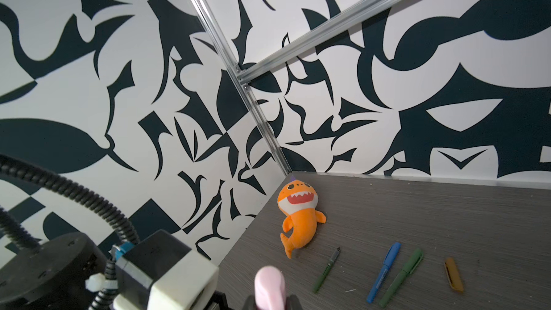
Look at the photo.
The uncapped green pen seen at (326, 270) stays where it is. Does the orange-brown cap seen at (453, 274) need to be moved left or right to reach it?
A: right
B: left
B
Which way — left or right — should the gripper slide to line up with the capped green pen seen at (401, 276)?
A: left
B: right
B
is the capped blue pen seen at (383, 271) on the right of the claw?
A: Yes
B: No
A
